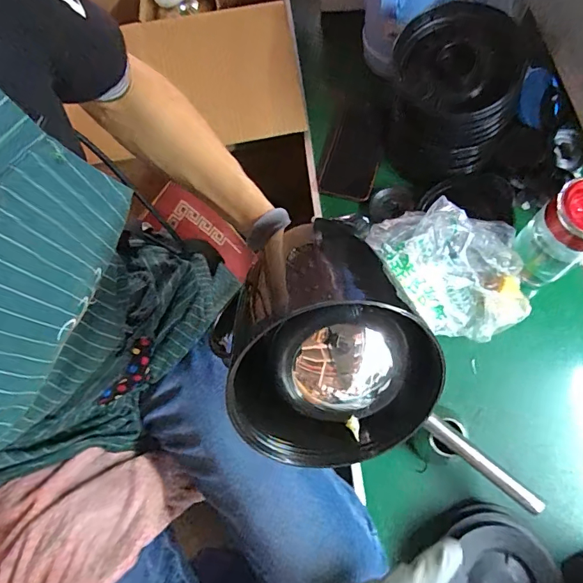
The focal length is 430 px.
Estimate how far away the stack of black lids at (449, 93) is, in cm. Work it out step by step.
Edge pixels: (455, 1), (455, 177)
True size: about 21.5 cm
Apparent size = 177 - 1 = 176 px
Distance = focal length * true size / apparent size = 430 * 21.5 / 176 = 52.5 cm
